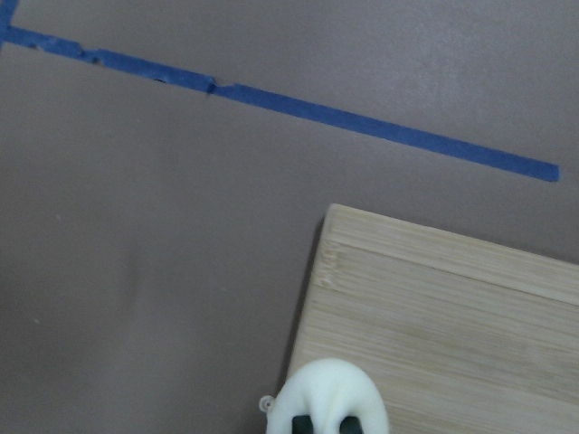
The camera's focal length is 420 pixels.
### From where this photo was taken, how far away is the surface at (343, 26) in inches? Leave out the unit.
9.4

### Please compare the squeezed bun at (330, 399) and the surface at (19, 336) and say which is nearer to the camera.
squeezed bun at (330, 399)

### Camera-to-surface at (26, 146) range in inches? Leave out the unit.
9.0

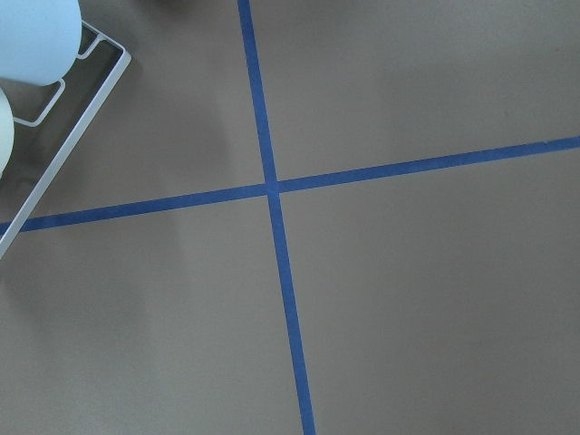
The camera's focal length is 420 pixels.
### From where this photo was taken, how far away is the cup rack at (54, 110) in inches? Leave out the unit.
13.9

### Camera-to-surface at (206, 366) range in inches? Leave out the unit.
14.0

